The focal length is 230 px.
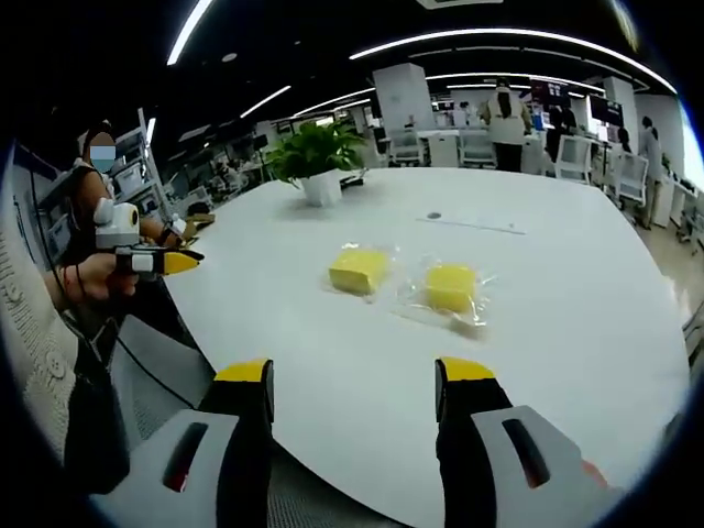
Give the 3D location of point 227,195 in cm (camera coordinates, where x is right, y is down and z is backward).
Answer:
(-298.0, -155.0, -477.1)

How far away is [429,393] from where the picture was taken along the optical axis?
228mm

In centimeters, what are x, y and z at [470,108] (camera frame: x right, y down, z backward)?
(300.8, -392.4, -447.5)

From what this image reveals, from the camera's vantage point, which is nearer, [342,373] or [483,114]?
[342,373]

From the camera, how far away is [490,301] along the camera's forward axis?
1.033ft

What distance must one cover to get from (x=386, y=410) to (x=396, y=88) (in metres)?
6.125

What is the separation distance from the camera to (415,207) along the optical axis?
68.8 cm

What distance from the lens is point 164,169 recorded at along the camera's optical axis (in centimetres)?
400.2

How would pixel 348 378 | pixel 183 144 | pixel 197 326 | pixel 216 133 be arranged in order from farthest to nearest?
pixel 216 133 > pixel 183 144 > pixel 197 326 > pixel 348 378

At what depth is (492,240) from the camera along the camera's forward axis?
1.471 feet

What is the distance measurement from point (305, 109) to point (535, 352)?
6590mm

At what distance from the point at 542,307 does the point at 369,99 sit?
6224 millimetres

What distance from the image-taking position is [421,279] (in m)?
0.403

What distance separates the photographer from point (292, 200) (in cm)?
109.9

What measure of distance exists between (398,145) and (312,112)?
11.342 feet

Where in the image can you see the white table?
(550, 330)

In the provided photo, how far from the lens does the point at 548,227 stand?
43.3 cm

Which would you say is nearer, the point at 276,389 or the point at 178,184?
the point at 276,389
